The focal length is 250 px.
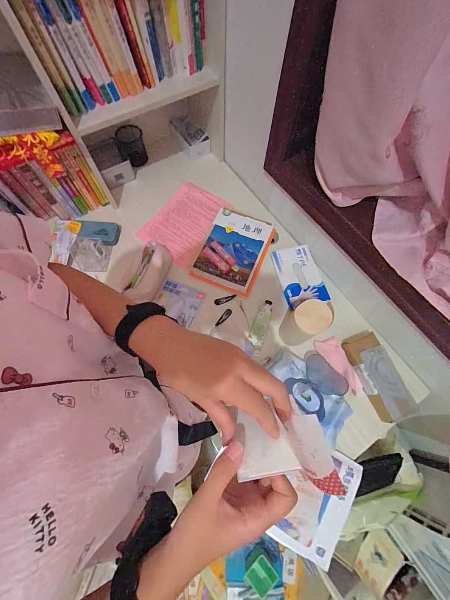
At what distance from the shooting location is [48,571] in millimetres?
143

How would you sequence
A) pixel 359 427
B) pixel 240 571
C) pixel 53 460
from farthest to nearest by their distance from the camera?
1. pixel 240 571
2. pixel 359 427
3. pixel 53 460

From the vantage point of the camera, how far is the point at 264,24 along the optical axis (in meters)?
0.552

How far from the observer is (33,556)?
0.139 meters

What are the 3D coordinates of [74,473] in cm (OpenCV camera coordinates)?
(-10.3, 11.9, 17.2)

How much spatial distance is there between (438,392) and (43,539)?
31.05 inches

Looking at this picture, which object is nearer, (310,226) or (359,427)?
(359,427)

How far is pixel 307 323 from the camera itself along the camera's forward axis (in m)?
0.561

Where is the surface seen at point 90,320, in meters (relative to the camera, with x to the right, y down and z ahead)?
(-0.145, 0.022, 0.271)

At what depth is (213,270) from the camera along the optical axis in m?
0.748

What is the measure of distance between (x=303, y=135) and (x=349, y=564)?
126.7cm

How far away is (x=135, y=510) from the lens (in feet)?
1.099

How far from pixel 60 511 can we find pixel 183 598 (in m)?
1.374

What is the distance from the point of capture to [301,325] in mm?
566

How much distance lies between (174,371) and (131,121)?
0.937 metres

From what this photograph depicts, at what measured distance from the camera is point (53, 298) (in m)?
0.228

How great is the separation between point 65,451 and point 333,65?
0.633m

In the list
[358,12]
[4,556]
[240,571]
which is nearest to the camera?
[4,556]

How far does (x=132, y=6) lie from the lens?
0.530 meters

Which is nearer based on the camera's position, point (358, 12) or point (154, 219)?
point (358, 12)

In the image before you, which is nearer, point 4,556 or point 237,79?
point 4,556

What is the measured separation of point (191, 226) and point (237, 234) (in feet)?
0.507

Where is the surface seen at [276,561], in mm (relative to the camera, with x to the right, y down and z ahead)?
(187, 947, 914)
